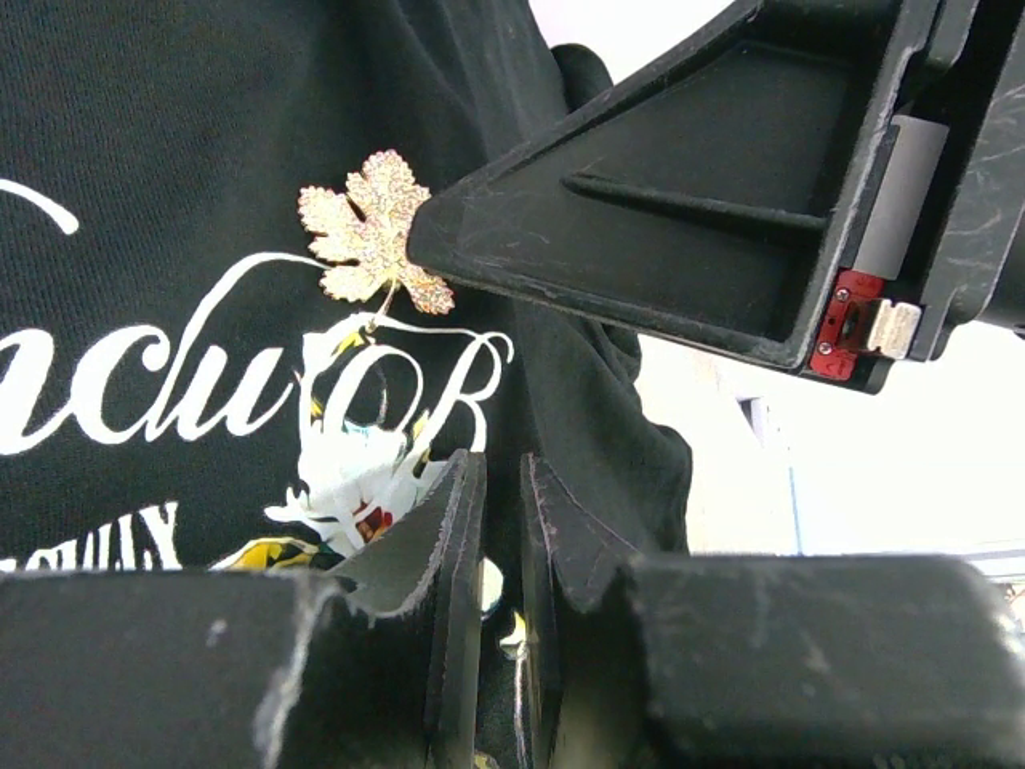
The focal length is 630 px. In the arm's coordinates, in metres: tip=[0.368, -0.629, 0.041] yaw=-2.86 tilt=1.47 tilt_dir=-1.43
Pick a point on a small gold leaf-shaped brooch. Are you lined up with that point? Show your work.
Small gold leaf-shaped brooch: pixel (361, 225)
Where the gripper would land, going straight down: (500, 464)
Offset right in the picture ~ -0.044 m
Offset up in the picture ~ 0.046 m
Picture right, in the arm's axes = (cos(yaw), sin(yaw)) = (cos(-2.86), sin(-2.86)) = (-0.961, -0.278)
Picture up, in the arm's axes = (-sin(yaw), cos(yaw)) = (0.278, -0.961)
Move = offset right * picture right + offset up * picture up = -0.044 * (-0.961, -0.278) + 0.046 * (0.278, -0.961) = (0.055, -0.032) m
New position = tip + move = (0.368, -0.629) + (0.055, -0.032) = (0.423, -0.661) m
Distance to move = sqrt(0.055**2 + (-0.032)**2) = 0.064 m
Lined up (within 0.02 m)? 0.064 >= 0.02, so no
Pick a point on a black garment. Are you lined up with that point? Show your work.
Black garment: pixel (176, 120)
Where the gripper would land, going straight down: (500, 464)
Offset right in the picture ~ -0.086 m
Offset up in the picture ~ 0.038 m
Picture right, in the arm's axes = (cos(yaw), sin(yaw)) = (cos(-2.86), sin(-2.86)) = (-0.961, -0.278)
Picture up, in the arm's axes = (-sin(yaw), cos(yaw)) = (0.278, -0.961)
Move = offset right * picture right + offset up * picture up = -0.086 * (-0.961, -0.278) + 0.038 * (0.278, -0.961) = (0.093, -0.013) m
New position = tip + move = (0.368, -0.629) + (0.093, -0.013) = (0.461, -0.642) m
Distance to move = sqrt(0.093**2 + (-0.013)**2) = 0.094 m
Lined up (within 0.02 m)? 0.094 >= 0.02, so no
